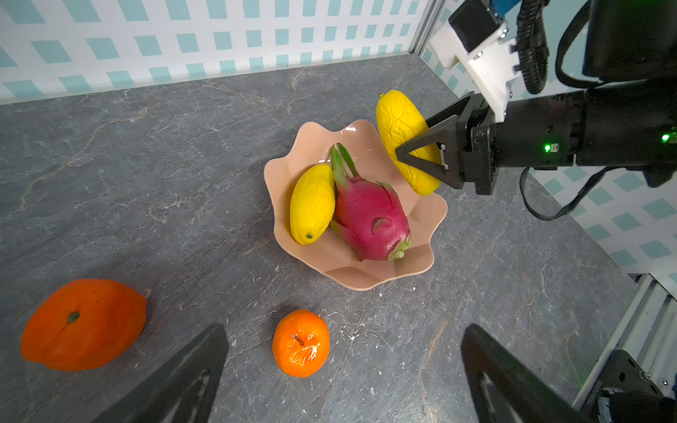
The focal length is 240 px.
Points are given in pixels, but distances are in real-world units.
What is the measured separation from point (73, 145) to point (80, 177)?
0.184 ft

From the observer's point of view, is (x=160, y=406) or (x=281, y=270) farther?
(x=281, y=270)

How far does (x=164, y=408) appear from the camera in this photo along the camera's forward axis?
7.0 cm

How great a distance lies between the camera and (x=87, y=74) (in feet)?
1.278

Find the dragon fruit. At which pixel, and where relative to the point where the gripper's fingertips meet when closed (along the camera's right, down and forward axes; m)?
(369, 216), offset (0.034, -0.038, 0.182)

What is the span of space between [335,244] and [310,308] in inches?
3.25

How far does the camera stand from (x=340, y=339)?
0.290 m

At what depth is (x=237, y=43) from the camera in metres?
0.472

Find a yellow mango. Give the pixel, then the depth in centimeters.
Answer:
(399, 124), 26.8 centimeters

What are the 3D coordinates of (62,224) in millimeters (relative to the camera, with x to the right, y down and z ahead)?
(-332, 22, 282)

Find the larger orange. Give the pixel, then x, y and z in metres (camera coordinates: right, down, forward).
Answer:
[82, 324], at (-0.212, 0.092, 0.193)

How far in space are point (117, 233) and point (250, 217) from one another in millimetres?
153

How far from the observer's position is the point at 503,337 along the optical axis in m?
0.337

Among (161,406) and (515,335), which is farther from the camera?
(515,335)

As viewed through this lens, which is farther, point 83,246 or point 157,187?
point 157,187

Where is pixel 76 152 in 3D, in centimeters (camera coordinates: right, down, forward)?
(-36.6, -6.7, 32.6)

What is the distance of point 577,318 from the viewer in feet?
1.245

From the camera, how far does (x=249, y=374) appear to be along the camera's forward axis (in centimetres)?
25.4

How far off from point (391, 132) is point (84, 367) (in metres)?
0.352

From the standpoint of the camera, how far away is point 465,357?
0.089 meters
